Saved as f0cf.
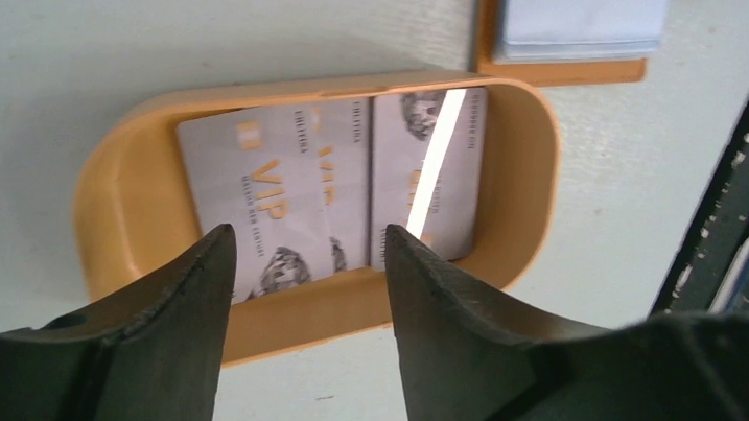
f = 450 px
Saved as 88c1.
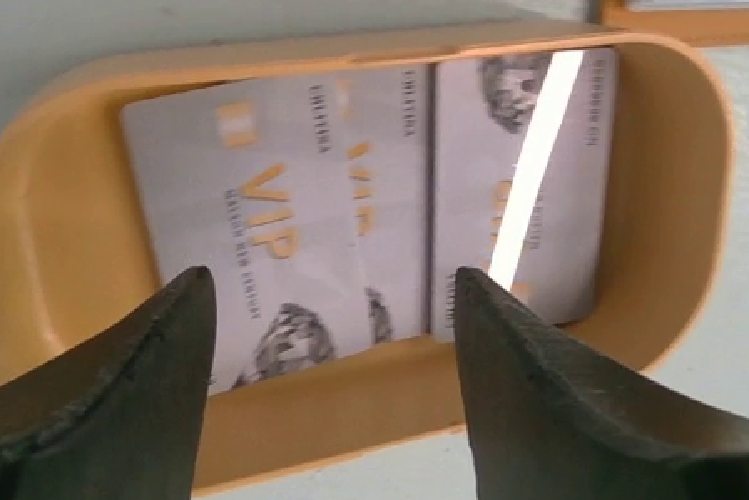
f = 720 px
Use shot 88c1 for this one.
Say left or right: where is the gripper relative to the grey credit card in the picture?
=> right
